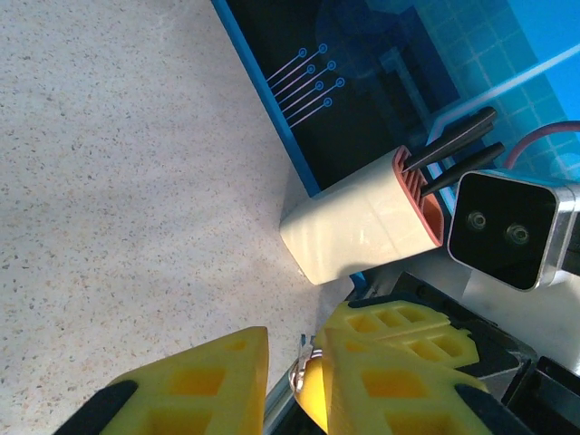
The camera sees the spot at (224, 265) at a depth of 16.9 in.
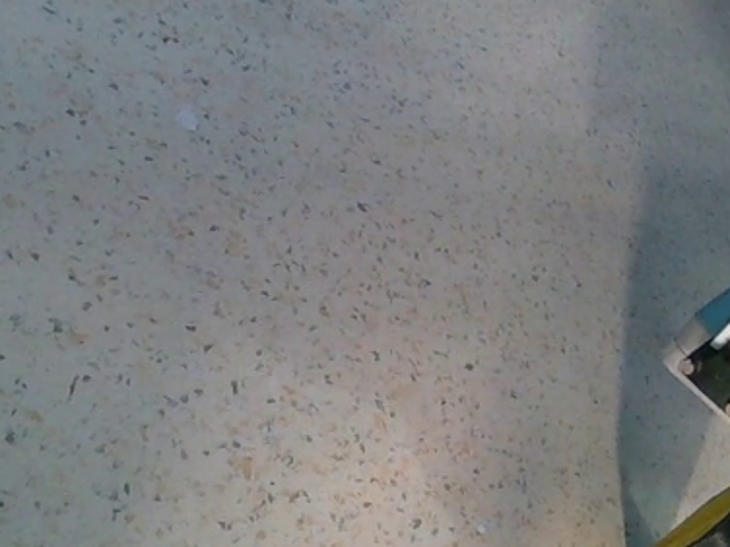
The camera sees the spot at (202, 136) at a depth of 10.3 in.
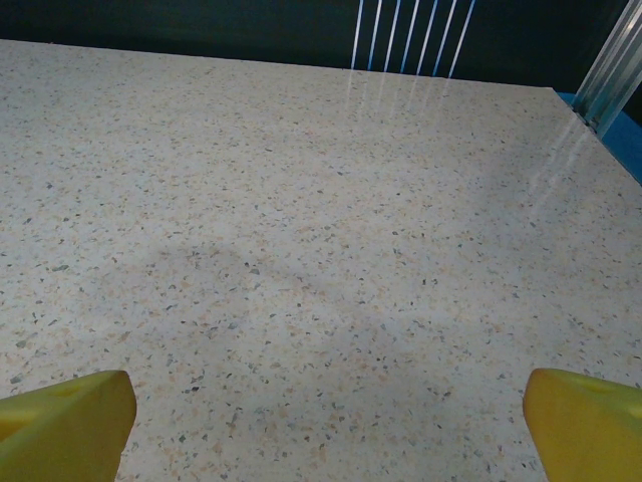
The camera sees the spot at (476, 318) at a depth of 8.2 in.
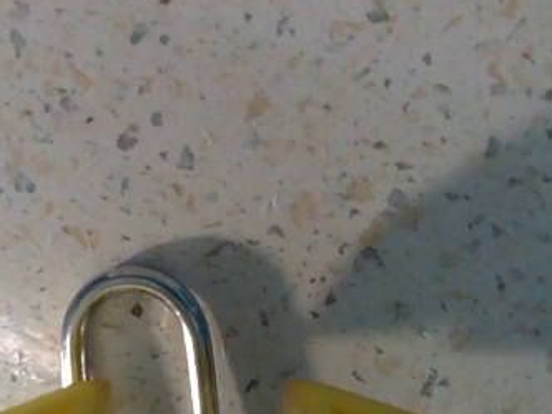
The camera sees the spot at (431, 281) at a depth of 4.2 in.
